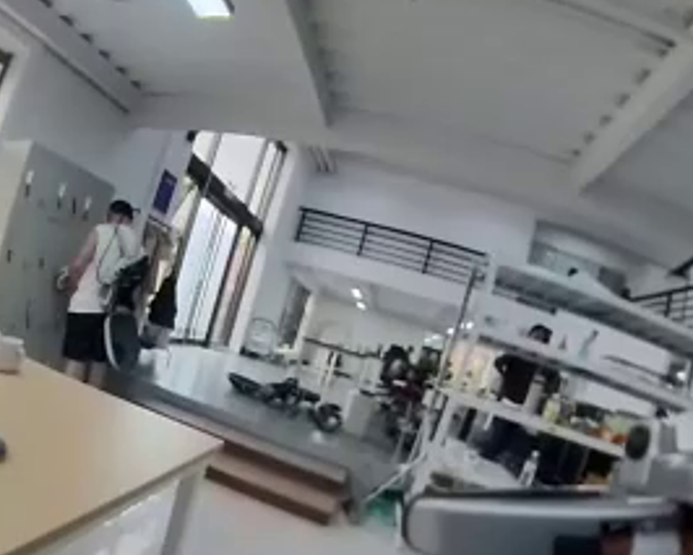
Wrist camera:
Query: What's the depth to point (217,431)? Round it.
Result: Approximately 257 centimeters.
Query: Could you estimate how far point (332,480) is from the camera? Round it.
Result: Approximately 236 centimeters.
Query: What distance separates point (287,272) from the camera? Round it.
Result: Approximately 516 centimeters.
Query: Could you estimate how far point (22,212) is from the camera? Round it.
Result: Approximately 198 centimeters.
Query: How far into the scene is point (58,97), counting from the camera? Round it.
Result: Approximately 250 centimeters.
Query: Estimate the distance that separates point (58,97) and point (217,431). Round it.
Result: Approximately 289 centimeters.
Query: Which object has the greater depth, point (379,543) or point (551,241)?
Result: Point (551,241).
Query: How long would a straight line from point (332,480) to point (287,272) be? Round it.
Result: Approximately 322 centimeters.
